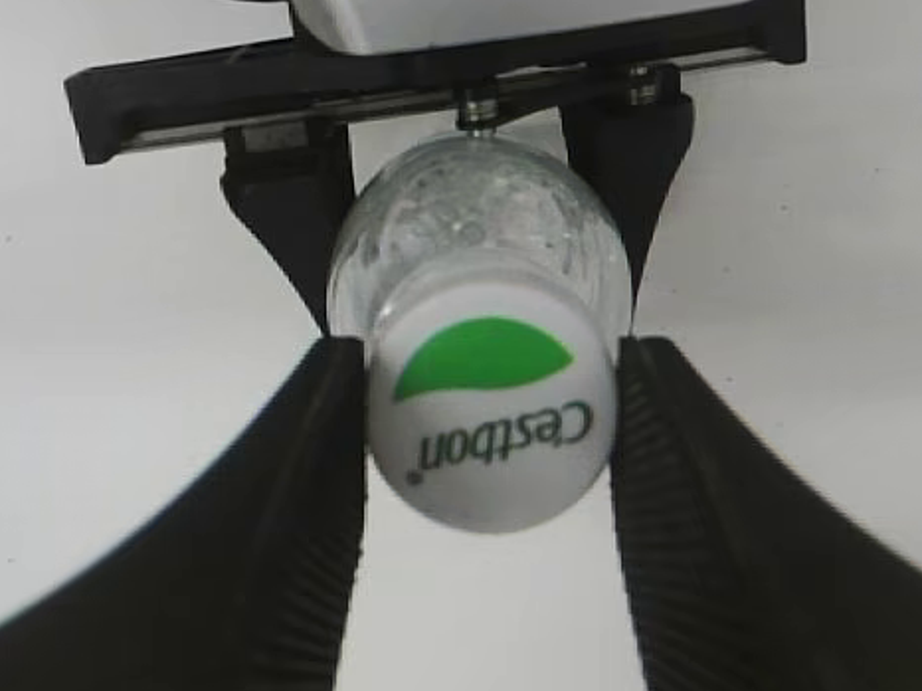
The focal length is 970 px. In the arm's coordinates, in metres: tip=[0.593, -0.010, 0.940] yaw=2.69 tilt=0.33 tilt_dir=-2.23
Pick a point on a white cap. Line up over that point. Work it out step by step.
White cap: pixel (491, 406)
Where the gripper would land: (494, 415)
Offset right in the picture ≈ -0.001 m
Offset up in the picture ≈ 0.005 m
Picture right, in the arm's axes = (cos(yaw), sin(yaw)) = (cos(2.69), sin(2.69)) = (-0.900, 0.436)
Picture up, in the arm's axes = (-sin(yaw), cos(yaw)) = (-0.436, -0.900)
Move = offset right · picture right + offset up · picture up = -0.001 · (-0.900, 0.436) + 0.005 · (-0.436, -0.900) = (-0.001, -0.005) m
New position = tip + move = (0.593, -0.010) + (-0.001, -0.005) = (0.592, -0.015) m
Distance to move = √((-0.001)² + (-0.005)²) = 0.005 m
Lined up before the move (within 0.02 m)? 0.005 < 0.02, so yes
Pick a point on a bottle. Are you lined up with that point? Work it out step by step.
Bottle: pixel (479, 266)
Where the gripper would land: (494, 415)
Offset right in the picture ≈ -0.002 m
Offset up in the picture ≈ 0.019 m
Picture right, in the arm's axes = (cos(yaw), sin(yaw)) = (cos(2.69), sin(2.69)) = (-0.900, 0.436)
Picture up, in the arm's axes = (-sin(yaw), cos(yaw)) = (-0.436, -0.900)
Move = offset right · picture right + offset up · picture up = -0.002 · (-0.900, 0.436) + 0.019 · (-0.436, -0.900) = (-0.006, -0.018) m
New position = tip + move = (0.593, -0.010) + (-0.006, -0.018) = (0.587, -0.028) m
Distance to move = √((-0.006)² + (-0.018)²) = 0.019 m
Lined up (within 0.02 m)? 0.019 < 0.02, so yes
